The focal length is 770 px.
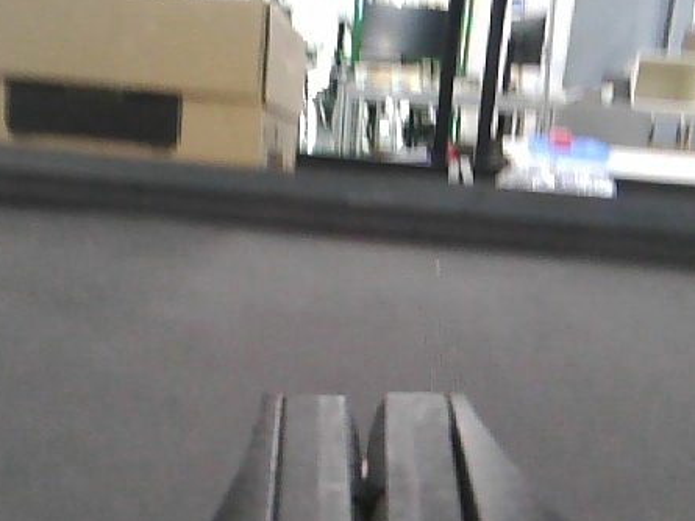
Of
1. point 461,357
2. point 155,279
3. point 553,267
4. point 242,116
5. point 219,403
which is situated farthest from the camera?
point 242,116

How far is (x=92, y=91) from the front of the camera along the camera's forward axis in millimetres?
1029

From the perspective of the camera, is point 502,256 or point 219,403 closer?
point 219,403

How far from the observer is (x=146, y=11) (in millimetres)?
1000

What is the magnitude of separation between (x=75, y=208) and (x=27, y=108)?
14.8 cm

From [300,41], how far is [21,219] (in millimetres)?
475

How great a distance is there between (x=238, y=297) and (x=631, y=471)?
1.316 feet

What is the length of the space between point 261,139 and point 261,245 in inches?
6.70

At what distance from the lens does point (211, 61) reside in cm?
100.1

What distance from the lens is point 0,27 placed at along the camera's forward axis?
3.360ft

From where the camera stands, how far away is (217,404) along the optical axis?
1.754 ft

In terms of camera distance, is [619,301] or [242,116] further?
[242,116]

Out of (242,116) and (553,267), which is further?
(242,116)

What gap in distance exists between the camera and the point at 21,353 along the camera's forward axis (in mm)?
593

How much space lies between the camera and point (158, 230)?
0.970 m

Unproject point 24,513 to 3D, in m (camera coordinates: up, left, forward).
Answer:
(-0.130, 0.165, 0.405)

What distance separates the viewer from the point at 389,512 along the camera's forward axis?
9.2cm

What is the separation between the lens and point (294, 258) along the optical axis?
0.889 metres

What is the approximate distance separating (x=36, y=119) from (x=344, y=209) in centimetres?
43.4

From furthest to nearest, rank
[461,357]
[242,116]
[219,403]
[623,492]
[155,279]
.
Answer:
[242,116] > [155,279] > [461,357] > [219,403] > [623,492]

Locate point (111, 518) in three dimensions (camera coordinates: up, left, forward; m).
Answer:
(-0.133, 0.121, 0.405)

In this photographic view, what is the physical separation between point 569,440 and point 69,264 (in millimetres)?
539

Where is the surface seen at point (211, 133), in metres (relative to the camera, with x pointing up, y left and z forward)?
(0.169, 0.180, 1.022)
